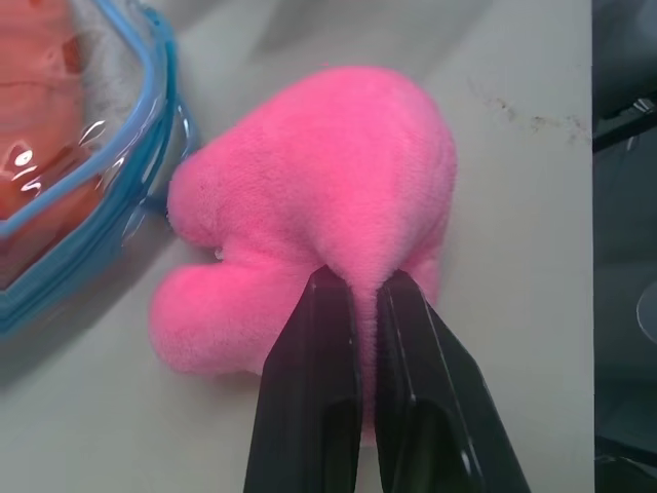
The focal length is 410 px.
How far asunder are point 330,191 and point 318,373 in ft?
0.136

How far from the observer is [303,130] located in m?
0.096

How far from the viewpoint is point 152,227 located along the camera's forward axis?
14.7 centimetres

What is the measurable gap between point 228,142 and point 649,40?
1.367ft

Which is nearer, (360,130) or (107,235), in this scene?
(360,130)

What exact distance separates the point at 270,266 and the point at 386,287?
1.46 inches

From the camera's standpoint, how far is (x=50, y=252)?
4.77 inches

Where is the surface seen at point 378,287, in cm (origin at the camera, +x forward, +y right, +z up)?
(7.7, 1.0, -0.7)

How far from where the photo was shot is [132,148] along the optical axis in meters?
0.129

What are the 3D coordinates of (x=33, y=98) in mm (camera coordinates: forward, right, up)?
(133, -98, 50)

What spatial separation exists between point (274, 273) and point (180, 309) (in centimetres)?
2.8

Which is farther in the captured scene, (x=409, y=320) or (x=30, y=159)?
(x=30, y=159)

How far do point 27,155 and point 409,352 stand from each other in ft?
0.432

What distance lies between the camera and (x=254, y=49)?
0.163 m

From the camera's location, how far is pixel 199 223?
0.381 feet

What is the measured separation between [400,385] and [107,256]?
120mm

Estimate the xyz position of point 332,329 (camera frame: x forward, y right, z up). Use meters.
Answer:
(0.067, 0.001, -0.013)

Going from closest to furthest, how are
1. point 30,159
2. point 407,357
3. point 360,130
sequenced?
point 407,357
point 360,130
point 30,159

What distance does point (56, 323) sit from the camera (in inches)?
5.62

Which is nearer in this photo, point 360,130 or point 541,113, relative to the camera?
point 360,130

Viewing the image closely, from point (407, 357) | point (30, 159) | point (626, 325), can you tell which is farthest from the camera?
point (626, 325)

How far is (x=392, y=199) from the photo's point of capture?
0.270ft

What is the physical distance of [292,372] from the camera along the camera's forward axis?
0.202 feet
